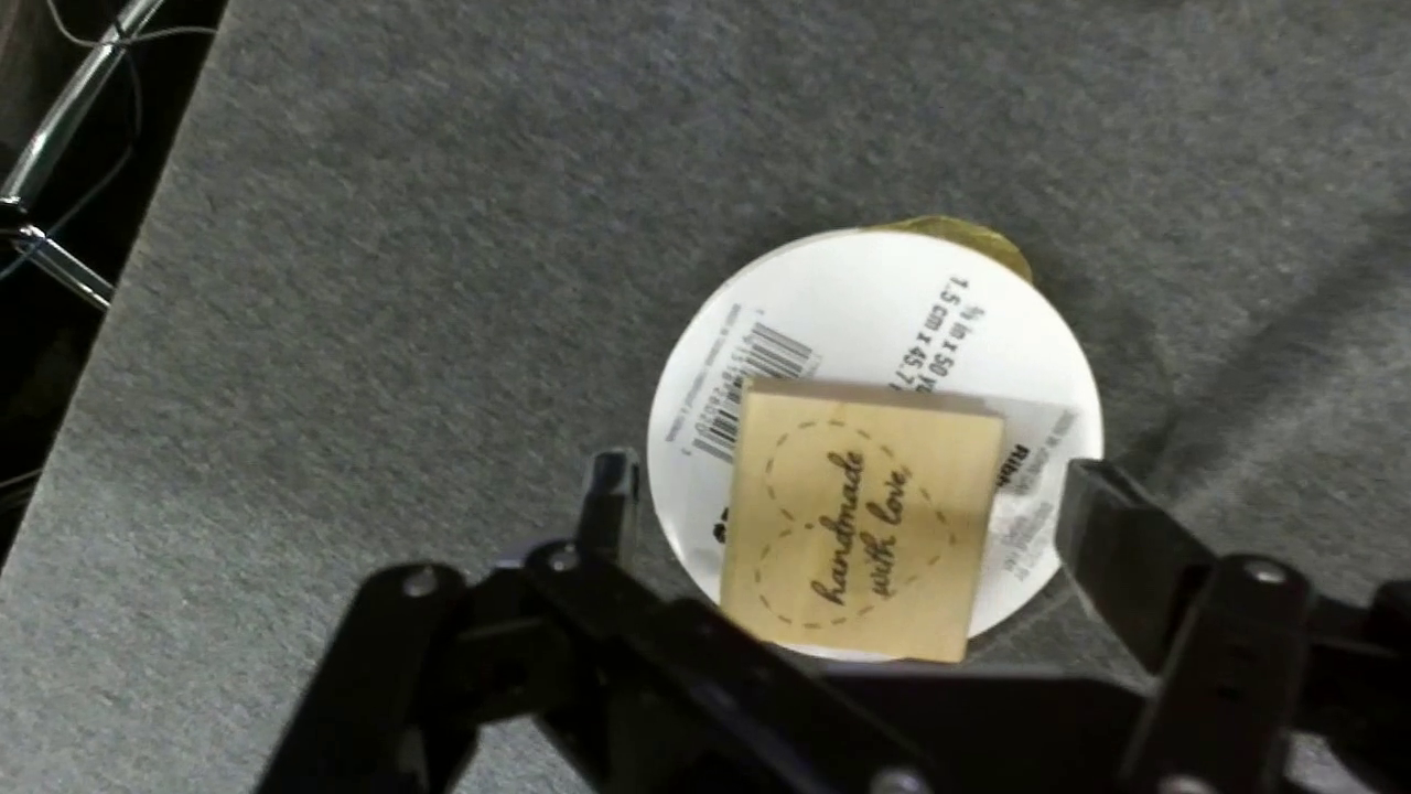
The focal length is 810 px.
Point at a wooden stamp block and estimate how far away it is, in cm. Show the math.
Pixel: (864, 461)
Edge pixels: (845, 647), (876, 388)
Apparent span = √((876 - 845)² + (647 - 388)²) = 261 px
True span ≈ 5.3 cm
Depth = focal length × true span / apparent span = 810 × 5.3 / 261 = 16.4 cm
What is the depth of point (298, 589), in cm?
21.7
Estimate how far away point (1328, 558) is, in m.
0.200
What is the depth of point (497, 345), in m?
0.200
